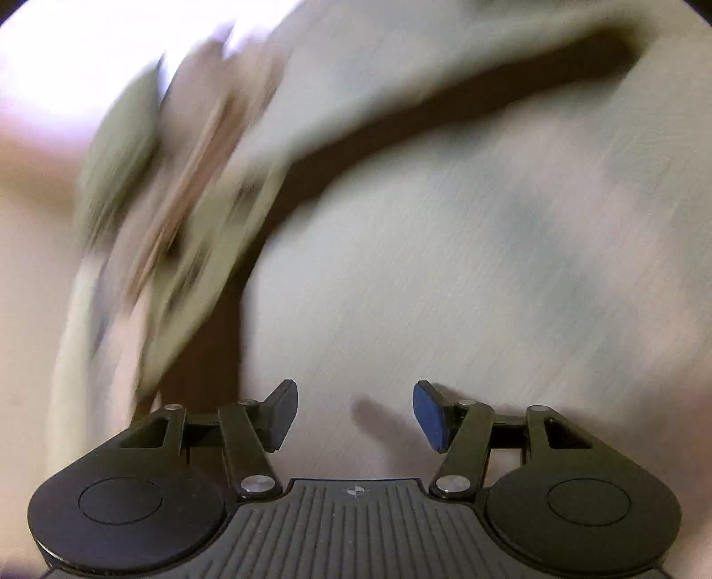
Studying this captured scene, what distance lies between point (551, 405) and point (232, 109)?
1.796 feet

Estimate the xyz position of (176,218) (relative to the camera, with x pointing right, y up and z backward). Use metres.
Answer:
(-0.338, 0.180, -0.580)

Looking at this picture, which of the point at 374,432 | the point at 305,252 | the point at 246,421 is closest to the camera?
the point at 246,421

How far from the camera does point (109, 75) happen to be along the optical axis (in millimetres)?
817

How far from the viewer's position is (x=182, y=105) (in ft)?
1.428

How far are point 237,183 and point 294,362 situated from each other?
290mm

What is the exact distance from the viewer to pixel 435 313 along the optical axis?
0.160 m

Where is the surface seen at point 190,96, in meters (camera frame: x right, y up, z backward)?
(-0.261, 0.359, -0.424)

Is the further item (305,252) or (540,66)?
(305,252)

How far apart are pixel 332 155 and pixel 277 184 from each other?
0.082m

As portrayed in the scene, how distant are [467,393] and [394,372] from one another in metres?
0.044

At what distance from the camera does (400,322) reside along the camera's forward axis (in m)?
0.173

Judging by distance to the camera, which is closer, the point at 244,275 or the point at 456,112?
the point at 456,112

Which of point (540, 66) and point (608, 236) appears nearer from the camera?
point (608, 236)

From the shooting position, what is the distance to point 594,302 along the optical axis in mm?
104

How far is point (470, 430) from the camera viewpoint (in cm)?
7.6

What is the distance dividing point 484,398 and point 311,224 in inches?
7.29

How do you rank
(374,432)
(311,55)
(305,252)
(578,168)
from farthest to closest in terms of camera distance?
(311,55) > (305,252) > (374,432) > (578,168)

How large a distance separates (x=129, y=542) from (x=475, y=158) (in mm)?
206

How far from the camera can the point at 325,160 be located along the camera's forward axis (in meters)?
0.262

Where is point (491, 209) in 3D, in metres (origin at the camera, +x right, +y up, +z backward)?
(0.074, 0.049, -0.147)

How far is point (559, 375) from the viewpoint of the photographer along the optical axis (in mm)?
109

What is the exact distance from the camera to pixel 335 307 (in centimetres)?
21.2
